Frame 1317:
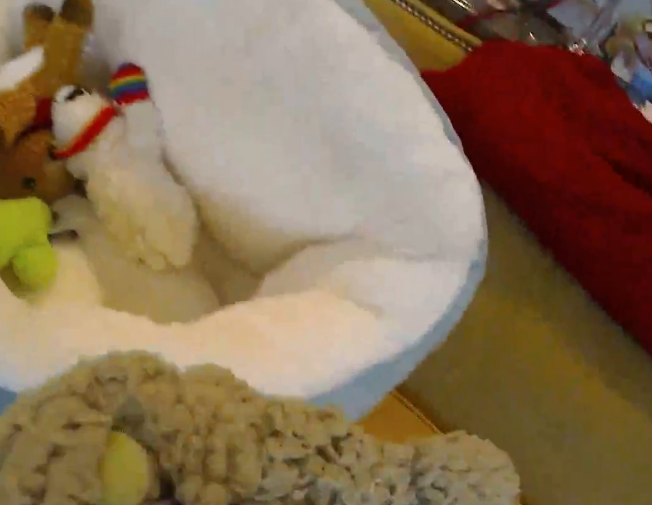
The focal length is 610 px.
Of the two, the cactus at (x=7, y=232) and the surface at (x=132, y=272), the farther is the surface at (x=132, y=272).
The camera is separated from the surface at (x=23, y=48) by 49.9 cm.
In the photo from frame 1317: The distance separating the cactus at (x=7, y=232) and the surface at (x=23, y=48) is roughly 19.6 cm.
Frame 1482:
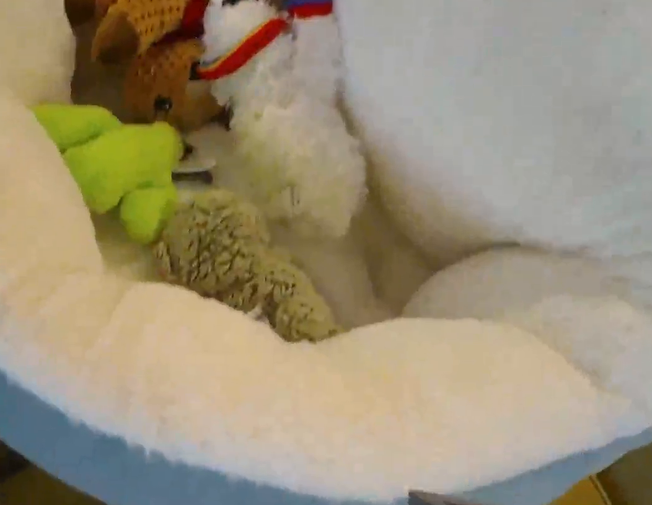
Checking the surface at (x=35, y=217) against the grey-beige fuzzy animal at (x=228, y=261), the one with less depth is the surface at (x=35, y=217).
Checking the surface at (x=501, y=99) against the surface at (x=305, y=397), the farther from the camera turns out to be the surface at (x=501, y=99).
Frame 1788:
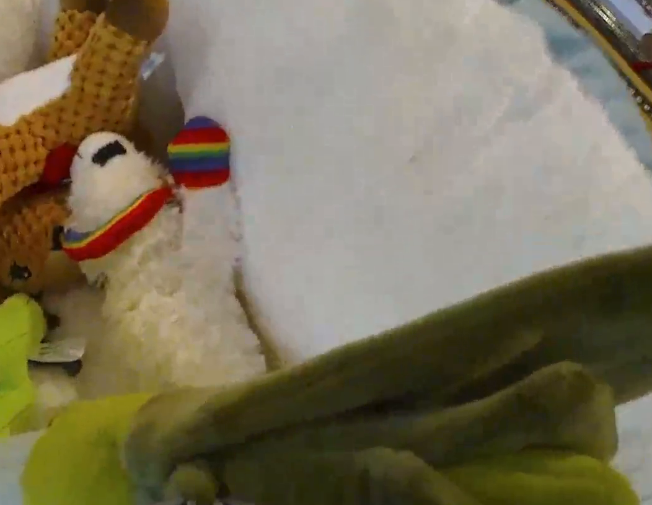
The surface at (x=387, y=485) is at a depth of 9.3 cm.
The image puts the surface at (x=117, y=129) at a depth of 30.0 cm.
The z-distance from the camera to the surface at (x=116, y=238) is 25.8 cm.
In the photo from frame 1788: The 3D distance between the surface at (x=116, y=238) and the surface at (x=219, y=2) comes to 11.8 cm.
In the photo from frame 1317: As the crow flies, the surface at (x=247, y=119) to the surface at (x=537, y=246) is 38.1 cm.
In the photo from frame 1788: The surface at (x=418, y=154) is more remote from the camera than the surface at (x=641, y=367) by 13.9 cm.
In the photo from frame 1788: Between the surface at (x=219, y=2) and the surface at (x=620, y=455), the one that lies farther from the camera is the surface at (x=219, y=2).
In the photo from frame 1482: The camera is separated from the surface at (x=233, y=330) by 24.0 cm.
